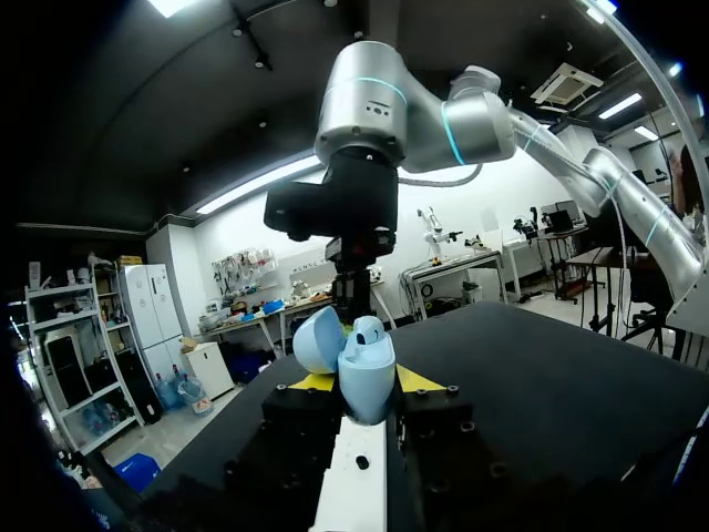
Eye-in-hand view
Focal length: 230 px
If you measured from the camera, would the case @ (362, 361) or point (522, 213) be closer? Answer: case @ (362, 361)
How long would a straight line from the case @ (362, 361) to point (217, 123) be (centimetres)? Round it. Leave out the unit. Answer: 344
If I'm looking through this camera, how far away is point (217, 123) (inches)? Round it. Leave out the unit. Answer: 80
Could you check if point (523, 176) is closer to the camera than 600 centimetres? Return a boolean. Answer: True
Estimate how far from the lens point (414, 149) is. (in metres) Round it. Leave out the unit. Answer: 0.26
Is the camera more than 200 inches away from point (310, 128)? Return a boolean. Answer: False
